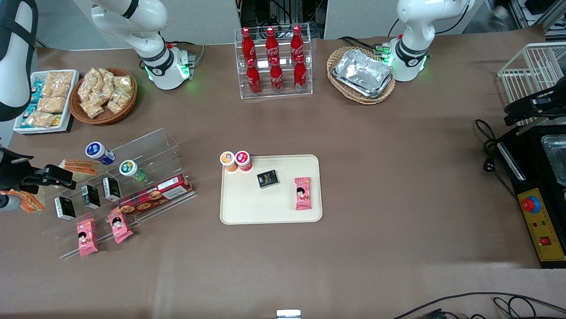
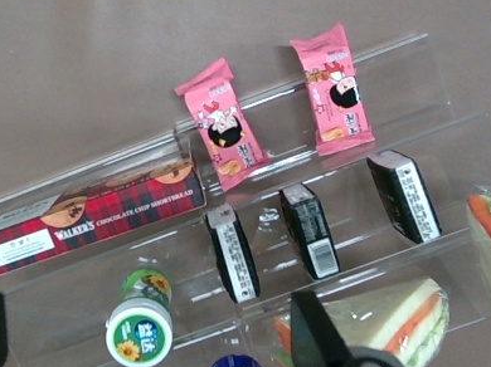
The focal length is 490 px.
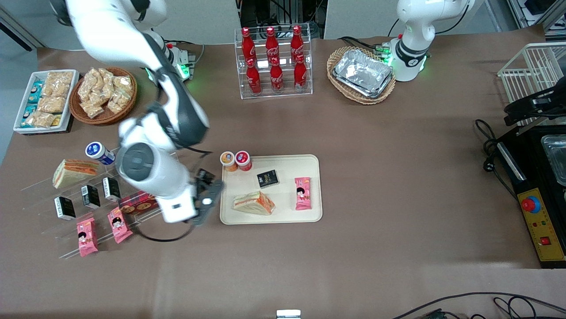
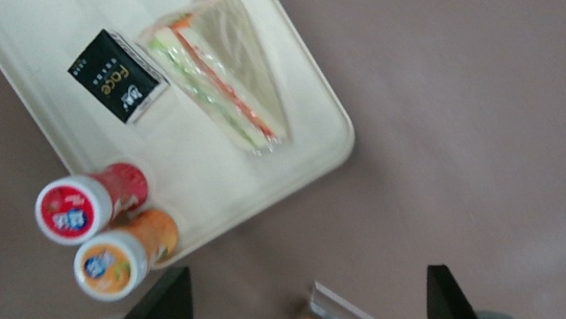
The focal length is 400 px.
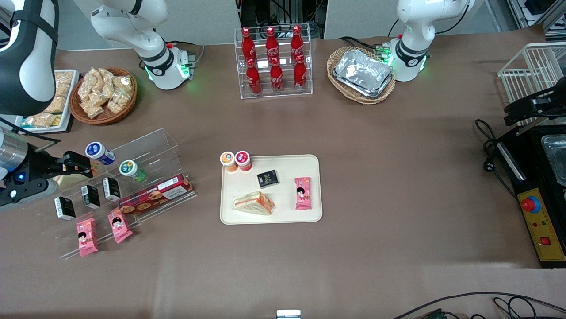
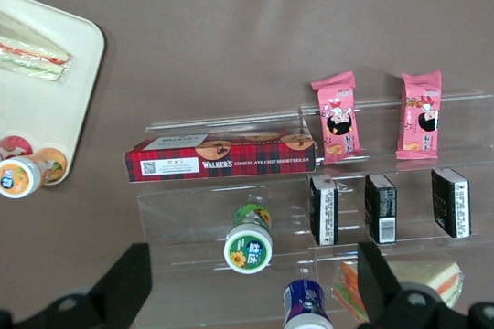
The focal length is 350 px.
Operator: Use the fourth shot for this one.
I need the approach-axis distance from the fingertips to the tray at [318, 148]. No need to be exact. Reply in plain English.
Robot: The remaining forward travel before the fingers are even with the tray at [318, 148] is 241 mm.
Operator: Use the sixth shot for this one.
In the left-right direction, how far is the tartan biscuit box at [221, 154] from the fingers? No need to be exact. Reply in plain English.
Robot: The TCP must translate sideways to align with the tartan biscuit box at [221, 154], by 64 mm to the left.
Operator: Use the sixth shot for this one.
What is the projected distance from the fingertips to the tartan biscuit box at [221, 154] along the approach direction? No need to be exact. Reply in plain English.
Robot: Only counting the approach direction, the tartan biscuit box at [221, 154] is forward of the fingertip plane by 286 mm.
